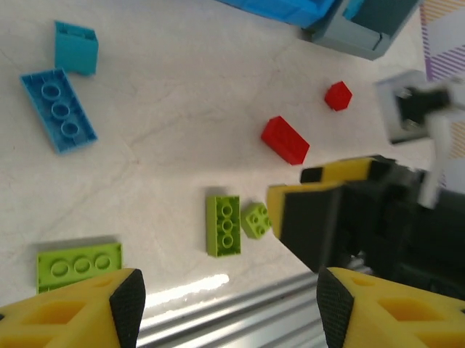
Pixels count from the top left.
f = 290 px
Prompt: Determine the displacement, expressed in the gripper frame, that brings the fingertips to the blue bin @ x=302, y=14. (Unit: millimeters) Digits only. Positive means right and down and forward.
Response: 94, -99, 342

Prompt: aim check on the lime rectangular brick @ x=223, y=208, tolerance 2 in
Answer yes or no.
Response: No

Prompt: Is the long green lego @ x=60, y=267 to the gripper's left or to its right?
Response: left

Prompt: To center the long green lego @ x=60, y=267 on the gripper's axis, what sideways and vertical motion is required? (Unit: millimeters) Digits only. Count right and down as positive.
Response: -135, 94

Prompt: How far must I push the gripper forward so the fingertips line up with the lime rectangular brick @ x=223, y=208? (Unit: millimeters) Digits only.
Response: 195

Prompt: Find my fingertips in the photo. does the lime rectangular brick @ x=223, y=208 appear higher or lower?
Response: Higher

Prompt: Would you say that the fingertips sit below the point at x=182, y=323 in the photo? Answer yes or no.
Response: No

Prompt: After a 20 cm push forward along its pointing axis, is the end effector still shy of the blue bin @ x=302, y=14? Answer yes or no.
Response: Yes

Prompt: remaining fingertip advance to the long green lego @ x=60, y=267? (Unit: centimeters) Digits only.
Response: 10.3

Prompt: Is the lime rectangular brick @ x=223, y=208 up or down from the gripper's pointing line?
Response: down

